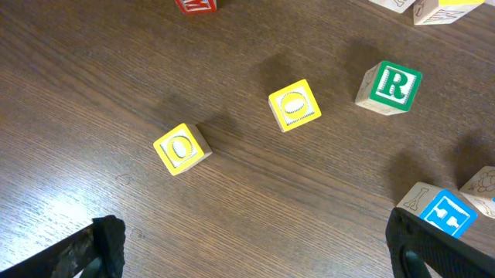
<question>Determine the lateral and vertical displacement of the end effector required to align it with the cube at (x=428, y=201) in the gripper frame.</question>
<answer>13 cm right / 5 cm down.</answer>
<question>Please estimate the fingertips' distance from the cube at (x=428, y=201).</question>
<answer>Approx. 16 cm.</answer>
